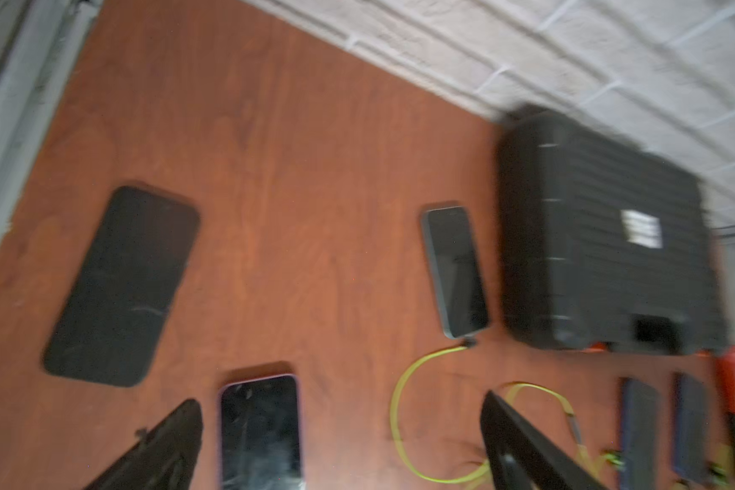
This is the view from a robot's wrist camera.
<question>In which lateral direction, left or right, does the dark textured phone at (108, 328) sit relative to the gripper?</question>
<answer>Left</answer>
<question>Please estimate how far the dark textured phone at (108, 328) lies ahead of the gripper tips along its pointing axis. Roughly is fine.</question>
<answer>0.12 m</answer>
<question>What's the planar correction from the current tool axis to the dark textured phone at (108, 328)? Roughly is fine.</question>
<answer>Left 0.19 m, down 0.08 m</answer>
